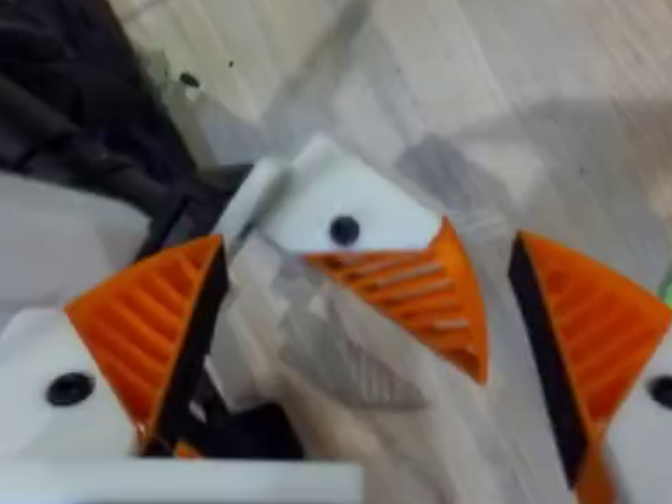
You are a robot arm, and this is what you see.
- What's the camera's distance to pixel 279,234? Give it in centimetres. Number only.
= 20.9
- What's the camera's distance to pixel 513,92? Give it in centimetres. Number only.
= 35.1
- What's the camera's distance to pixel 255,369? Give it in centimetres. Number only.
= 43.7
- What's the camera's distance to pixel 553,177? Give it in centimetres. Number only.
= 35.3
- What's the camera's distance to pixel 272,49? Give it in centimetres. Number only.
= 38.8
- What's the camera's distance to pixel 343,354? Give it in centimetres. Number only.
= 41.5
